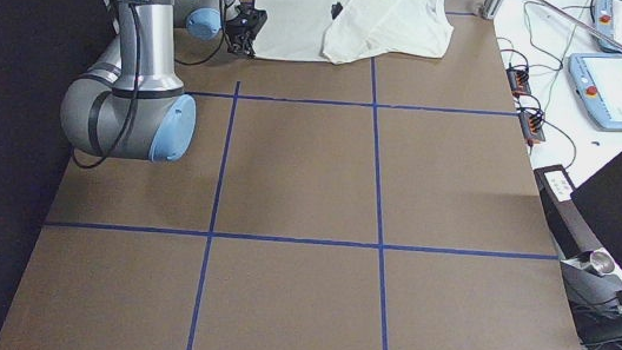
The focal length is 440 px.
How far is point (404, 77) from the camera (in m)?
1.30
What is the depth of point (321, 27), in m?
1.41
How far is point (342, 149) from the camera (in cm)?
115.2
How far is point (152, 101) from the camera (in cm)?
69.4
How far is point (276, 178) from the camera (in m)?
1.10
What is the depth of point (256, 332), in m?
0.90
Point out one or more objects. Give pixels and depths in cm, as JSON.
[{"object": "white power strip box", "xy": [561, 186], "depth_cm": 113.1}, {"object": "silver metal cup", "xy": [601, 261], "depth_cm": 106.5}]
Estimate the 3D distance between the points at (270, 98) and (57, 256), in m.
0.65
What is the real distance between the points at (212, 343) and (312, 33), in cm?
91.0
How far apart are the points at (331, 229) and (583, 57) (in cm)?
107.1
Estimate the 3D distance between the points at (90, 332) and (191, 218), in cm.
30.3
